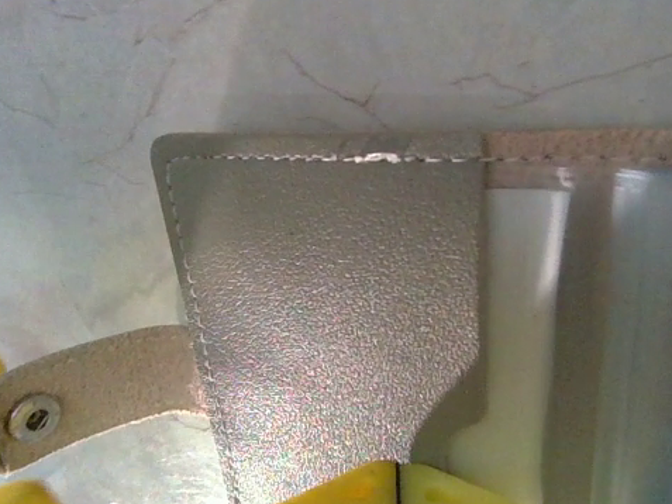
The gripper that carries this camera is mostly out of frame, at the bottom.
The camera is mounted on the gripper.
the card holder at (340, 297) left-right offset from the gripper axis: 0.9 centimetres to the left.
camera range to the card holder at (340, 297): 8.8 centimetres.
